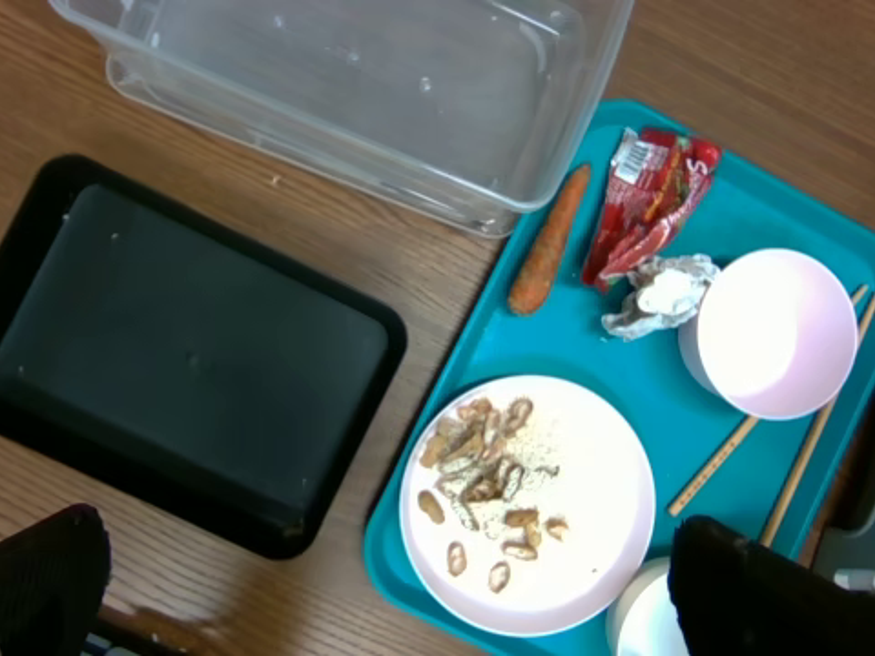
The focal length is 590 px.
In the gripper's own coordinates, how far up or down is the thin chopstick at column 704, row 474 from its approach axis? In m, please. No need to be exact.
It's 0.22 m down in the gripper's frame.
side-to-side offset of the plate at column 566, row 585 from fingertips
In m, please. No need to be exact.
It's 0.13 m right.
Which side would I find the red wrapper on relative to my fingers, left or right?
Right for the red wrapper.
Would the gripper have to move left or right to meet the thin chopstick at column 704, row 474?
Going by the photo, right.
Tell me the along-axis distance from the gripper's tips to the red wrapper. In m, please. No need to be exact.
0.38 m or so.
